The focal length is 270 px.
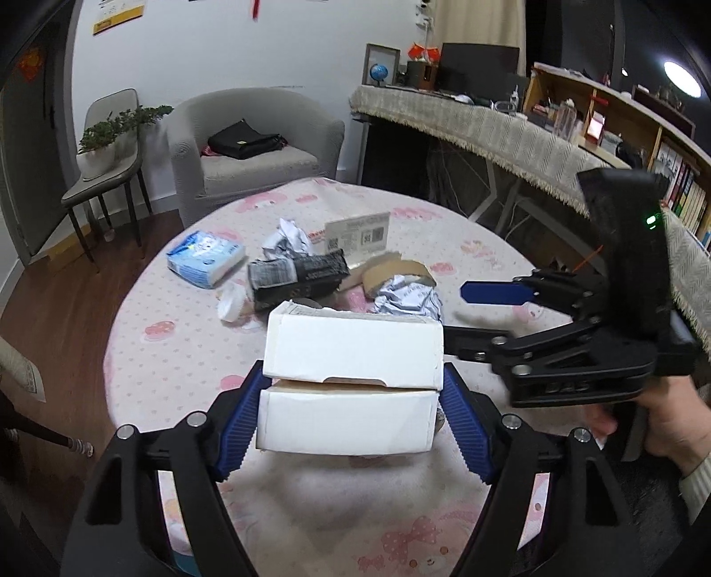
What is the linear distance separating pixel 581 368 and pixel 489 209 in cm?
127.4

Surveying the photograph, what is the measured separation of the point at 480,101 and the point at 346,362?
1.256 m

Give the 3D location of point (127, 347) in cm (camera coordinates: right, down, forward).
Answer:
(-18.5, 4.4, 16.4)

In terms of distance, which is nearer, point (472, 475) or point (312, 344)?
point (312, 344)

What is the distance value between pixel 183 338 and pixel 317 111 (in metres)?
1.142

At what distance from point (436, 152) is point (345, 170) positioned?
612mm

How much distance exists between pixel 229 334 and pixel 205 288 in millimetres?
60

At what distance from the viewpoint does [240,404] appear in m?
0.082

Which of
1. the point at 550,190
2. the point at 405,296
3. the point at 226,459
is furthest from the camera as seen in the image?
the point at 550,190

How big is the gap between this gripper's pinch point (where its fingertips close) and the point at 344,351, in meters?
0.027

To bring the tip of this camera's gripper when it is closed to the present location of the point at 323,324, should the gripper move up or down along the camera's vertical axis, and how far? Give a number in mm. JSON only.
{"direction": "up", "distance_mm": 22}

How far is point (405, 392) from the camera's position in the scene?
0.104 meters

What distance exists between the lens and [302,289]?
191mm

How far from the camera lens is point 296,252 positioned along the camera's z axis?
202 millimetres

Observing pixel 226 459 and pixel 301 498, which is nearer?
pixel 226 459

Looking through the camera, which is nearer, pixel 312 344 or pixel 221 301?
pixel 312 344

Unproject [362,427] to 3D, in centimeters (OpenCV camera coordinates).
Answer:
(0.4, 5.2, 9.7)

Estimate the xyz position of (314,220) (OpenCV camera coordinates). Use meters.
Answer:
(-0.048, -0.090, 0.326)

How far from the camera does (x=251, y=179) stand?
91.0 centimetres

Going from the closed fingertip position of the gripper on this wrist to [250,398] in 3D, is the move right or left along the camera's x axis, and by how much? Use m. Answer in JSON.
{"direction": "left", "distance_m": 0.037}

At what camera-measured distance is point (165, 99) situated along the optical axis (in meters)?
0.890

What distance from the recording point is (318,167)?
41.10 inches

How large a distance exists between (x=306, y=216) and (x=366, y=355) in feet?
0.861

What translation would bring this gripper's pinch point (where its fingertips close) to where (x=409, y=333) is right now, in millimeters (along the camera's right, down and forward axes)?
(24, -18, -19)

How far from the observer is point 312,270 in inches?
7.06

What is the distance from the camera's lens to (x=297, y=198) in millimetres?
356

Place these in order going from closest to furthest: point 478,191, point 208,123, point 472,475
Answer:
point 472,475, point 208,123, point 478,191
